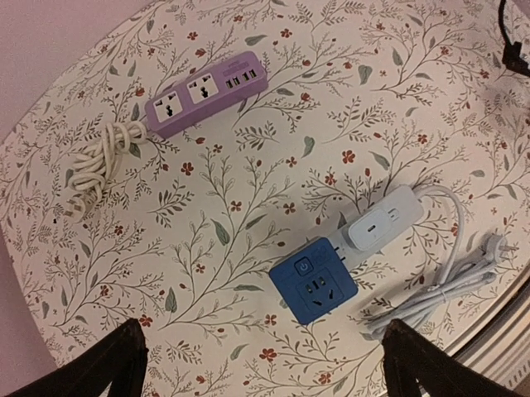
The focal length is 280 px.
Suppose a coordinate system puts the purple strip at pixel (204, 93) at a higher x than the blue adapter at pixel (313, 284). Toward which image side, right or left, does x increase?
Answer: left
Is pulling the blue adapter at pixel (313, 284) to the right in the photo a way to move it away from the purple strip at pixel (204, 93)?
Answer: yes
